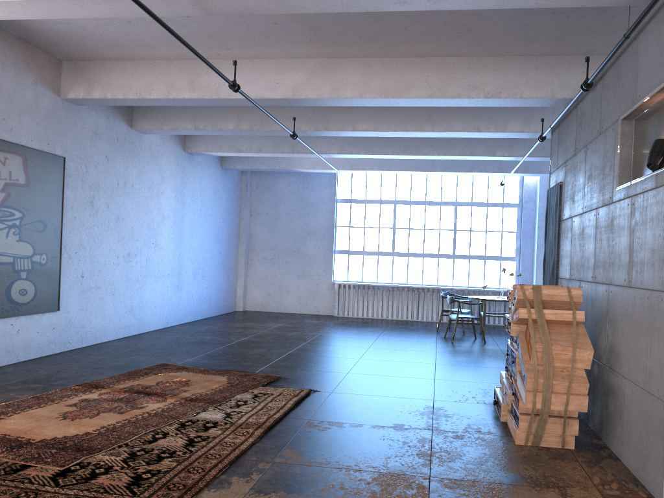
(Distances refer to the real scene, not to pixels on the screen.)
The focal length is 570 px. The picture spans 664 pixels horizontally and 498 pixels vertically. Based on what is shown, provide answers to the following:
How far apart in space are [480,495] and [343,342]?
21.1 feet

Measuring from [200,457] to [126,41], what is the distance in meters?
5.23

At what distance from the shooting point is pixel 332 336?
35.3 feet

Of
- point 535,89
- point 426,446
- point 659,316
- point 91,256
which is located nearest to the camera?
point 659,316

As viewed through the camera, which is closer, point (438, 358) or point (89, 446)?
point (89, 446)

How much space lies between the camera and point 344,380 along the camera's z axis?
6896 mm

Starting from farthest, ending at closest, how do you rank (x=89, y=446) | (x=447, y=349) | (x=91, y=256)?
(x=447, y=349)
(x=91, y=256)
(x=89, y=446)

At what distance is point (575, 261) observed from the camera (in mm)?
6161

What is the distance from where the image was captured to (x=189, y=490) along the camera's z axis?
11.4ft

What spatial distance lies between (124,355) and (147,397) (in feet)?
8.46

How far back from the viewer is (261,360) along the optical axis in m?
8.00

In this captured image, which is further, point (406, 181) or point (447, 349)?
point (406, 181)

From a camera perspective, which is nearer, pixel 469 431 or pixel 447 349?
pixel 469 431

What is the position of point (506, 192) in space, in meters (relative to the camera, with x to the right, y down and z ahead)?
(3.71, -1.71, 14.20)

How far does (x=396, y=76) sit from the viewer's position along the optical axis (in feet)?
23.3

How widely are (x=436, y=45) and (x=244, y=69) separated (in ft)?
8.16

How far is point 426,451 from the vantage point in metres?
4.42

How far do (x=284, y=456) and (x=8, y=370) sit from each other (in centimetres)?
432

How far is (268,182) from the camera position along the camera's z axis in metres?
15.0

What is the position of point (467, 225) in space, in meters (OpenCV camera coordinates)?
(2.76, -0.89, 14.33)

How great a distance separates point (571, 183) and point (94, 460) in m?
5.44

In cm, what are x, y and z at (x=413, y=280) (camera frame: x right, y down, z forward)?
(144, 48, 1452)

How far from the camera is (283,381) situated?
21.9 feet
